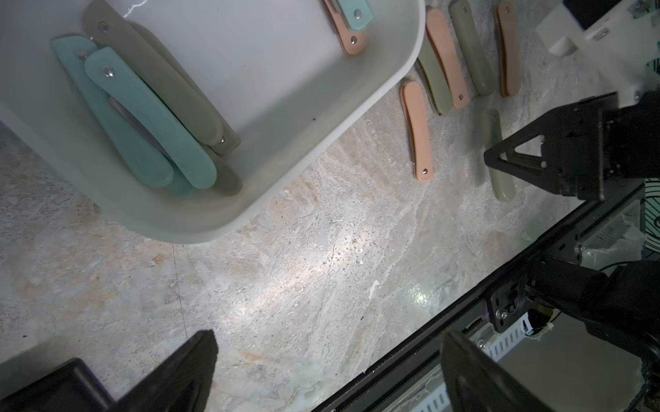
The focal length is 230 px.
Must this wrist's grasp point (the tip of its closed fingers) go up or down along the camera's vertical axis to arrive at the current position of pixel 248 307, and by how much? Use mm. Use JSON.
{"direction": "down", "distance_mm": 36}

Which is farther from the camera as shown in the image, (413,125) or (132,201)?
(413,125)

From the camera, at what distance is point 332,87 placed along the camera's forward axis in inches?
8.45

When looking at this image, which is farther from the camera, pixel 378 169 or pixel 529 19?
pixel 529 19

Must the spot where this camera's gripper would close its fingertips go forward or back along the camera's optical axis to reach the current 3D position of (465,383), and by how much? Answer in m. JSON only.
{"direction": "back", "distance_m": 0.017}

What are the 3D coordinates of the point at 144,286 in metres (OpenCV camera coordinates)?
(-0.148, 0.058, 0.189)

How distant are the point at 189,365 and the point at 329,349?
0.208 m

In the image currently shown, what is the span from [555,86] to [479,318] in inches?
12.54

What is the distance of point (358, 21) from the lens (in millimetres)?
198

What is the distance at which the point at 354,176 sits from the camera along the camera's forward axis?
238 millimetres

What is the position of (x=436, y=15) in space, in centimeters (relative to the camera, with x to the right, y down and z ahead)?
(11.3, -18.6, 23.5)

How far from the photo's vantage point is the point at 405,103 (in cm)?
24.1

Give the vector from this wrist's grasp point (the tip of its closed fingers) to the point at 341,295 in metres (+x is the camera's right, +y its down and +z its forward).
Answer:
(0.017, 0.036, 0.156)

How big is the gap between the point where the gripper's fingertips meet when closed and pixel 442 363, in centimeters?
4.9

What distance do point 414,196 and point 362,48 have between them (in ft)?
0.496

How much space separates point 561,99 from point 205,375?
1.599ft

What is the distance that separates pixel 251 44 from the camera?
0.621ft

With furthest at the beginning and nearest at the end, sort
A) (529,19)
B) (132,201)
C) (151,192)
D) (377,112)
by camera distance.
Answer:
(529,19)
(377,112)
(151,192)
(132,201)

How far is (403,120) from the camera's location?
0.247 m

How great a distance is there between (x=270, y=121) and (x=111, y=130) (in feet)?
0.354

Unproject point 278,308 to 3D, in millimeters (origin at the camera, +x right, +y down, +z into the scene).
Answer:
(-46, 91, 230)

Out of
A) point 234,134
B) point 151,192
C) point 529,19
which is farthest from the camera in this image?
point 529,19

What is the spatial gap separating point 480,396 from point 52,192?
0.266 meters

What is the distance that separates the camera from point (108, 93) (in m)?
0.146

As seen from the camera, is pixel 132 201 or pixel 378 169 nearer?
pixel 132 201

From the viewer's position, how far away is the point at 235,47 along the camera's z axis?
0.610 feet

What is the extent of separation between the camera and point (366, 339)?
10.62 inches
